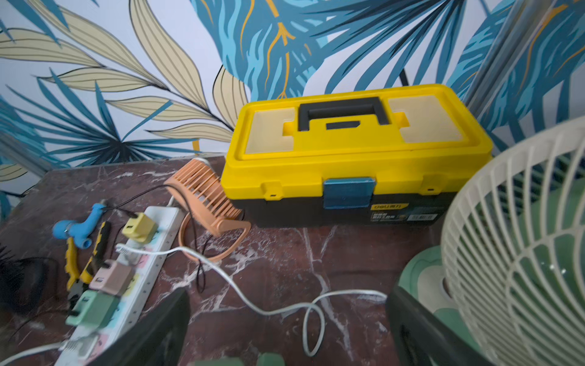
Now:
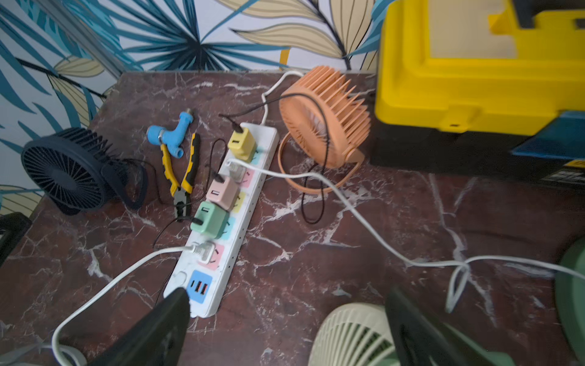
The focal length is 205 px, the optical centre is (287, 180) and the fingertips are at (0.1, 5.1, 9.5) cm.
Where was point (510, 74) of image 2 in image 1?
[284, 162]
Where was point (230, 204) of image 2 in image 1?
[120, 288]
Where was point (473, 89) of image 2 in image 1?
[270, 172]
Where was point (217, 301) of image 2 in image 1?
out of view
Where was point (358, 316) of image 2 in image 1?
out of view
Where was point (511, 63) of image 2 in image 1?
[288, 154]
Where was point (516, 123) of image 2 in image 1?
[307, 190]
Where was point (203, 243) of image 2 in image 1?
[85, 336]
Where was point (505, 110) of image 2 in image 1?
[294, 183]
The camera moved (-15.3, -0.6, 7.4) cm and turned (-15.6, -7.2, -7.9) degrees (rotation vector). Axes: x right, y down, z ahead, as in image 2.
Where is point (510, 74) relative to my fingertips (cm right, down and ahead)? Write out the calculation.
Match in image 1: (284, 162)
Lens distortion: small
Corrected for the turn = (284, 162) rotated by (15.6, 7.2, 7.9) degrees = (317, 104)
Disparity in x = 317 - 510 = -193 px
Pixels from centre = 317 - 287 = 30 px
Depth = (focal length * move right - pixels from centre * move ahead) / disparity = (205 * (-15.3) - 30 * 7.4) / (-193) = (-3136.5 - 222) / (-193) = -3358.5 / (-193) = 17.4 cm
Right of the camera ≈ 19.0 cm
Down from the camera ≈ -8.4 cm
From the fingertips = (right, down, depth) - fingertips = (19.0, -8.4, 17.4) - (0.1, 5.1, 9.5) = (18.9, -13.5, 7.9) cm
Is that point where the fingertips would close? no
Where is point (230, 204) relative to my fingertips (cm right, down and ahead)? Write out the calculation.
Match in image 1: (120, 288)
Lens distortion: small
Corrected for the turn = (120, 288) rotated by (15.6, 7.2, 7.9) degrees = (162, 201)
Disparity in x = 162 - 230 = -68 px
Pixels from centre = 162 - 287 = -125 px
Depth = (focal length * move right - pixels from centre * move ahead) / disparity = (205 * (-15.3) - (-125) * 7.4) / (-68) = (-3136.5 - (-925)) / (-68) = -2211.5 / (-68) = 32.5 cm
Right of the camera ≈ -9.1 cm
Down from the camera ≈ 3.4 cm
From the fingertips = (right, down, depth) - fingertips = (-9.1, 3.4, 32.5) - (0.1, 5.1, 9.5) = (-9.2, -1.7, 23.0) cm
Is that point where the fingertips would close? no
